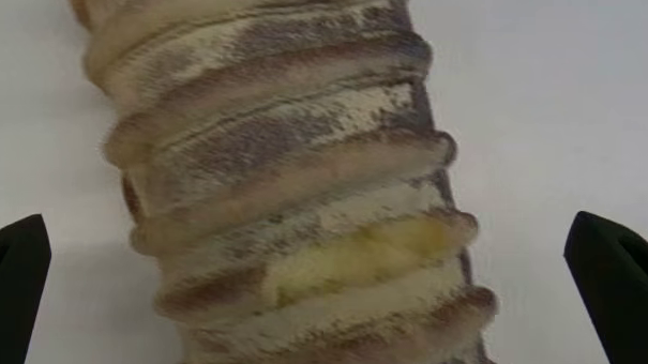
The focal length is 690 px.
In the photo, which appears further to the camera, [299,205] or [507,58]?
[507,58]

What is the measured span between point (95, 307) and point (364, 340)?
0.07 m

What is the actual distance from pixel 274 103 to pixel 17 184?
0.07 meters

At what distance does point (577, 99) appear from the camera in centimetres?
18.6

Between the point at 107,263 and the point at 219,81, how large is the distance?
59 mm

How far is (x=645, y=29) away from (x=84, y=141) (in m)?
0.15

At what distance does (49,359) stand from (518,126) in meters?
0.13

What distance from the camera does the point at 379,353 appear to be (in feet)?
0.39

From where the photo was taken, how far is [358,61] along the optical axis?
5.08 inches

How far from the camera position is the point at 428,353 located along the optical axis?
0.399ft

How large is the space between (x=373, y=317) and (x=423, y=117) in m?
0.04

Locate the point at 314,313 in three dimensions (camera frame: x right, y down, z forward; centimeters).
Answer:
(-0.2, 2.3, 11.9)

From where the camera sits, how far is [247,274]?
11.9 cm

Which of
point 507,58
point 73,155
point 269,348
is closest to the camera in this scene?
point 269,348

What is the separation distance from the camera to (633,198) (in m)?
0.18

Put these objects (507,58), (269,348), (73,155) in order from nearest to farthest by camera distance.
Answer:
(269,348) → (73,155) → (507,58)

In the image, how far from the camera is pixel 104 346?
0.15 metres

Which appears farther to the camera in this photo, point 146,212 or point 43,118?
point 43,118

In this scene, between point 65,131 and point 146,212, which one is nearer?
point 146,212

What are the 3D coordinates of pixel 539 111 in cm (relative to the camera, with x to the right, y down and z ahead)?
(5.4, -1.7, 18.3)

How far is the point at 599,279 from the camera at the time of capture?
0.370 ft

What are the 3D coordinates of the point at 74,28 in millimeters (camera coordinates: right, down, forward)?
(-60, -37, 166)

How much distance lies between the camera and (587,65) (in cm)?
18.8
